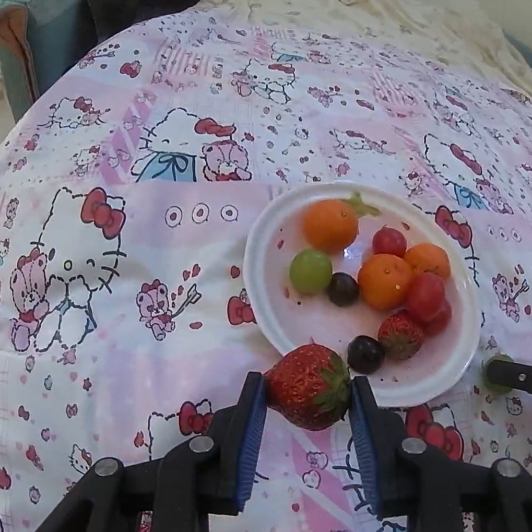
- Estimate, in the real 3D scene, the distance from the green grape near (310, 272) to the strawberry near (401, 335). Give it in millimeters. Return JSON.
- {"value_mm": 78}
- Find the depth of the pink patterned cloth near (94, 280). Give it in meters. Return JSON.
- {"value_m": 0.196}
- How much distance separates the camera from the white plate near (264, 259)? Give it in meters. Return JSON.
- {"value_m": 0.227}
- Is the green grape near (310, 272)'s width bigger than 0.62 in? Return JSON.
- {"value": true}
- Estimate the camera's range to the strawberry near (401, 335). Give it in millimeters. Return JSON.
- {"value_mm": 214}
